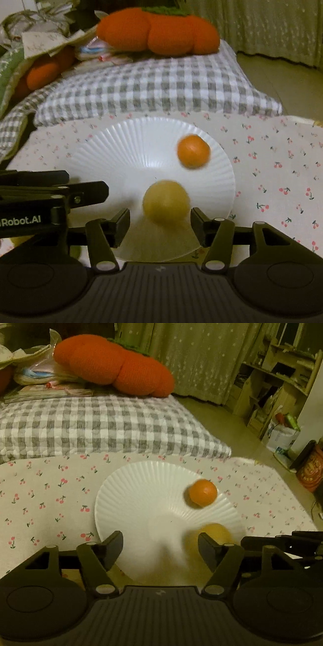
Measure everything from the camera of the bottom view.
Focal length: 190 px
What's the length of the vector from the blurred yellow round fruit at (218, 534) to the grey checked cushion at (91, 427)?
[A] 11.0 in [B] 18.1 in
A
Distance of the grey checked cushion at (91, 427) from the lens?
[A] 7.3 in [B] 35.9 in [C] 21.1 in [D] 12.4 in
D
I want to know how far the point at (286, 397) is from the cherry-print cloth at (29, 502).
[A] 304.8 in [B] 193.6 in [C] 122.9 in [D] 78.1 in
D
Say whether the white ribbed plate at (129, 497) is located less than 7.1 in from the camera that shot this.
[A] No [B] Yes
A
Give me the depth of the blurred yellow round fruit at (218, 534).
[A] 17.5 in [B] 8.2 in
B
